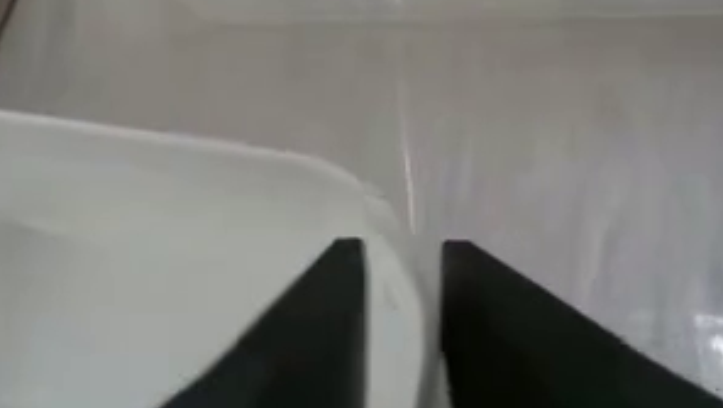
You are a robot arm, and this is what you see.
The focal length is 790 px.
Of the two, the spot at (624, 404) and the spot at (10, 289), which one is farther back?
the spot at (10, 289)
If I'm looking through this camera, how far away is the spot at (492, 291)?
The depth is 8.9 cm.
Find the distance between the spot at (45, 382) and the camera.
It's roughly 19.6 cm from the lens.
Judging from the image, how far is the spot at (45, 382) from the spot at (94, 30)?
About 9.9 cm apart.
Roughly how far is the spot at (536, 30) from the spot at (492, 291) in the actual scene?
Close to 12.3 cm.
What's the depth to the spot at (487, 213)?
Looks like 18.8 cm.
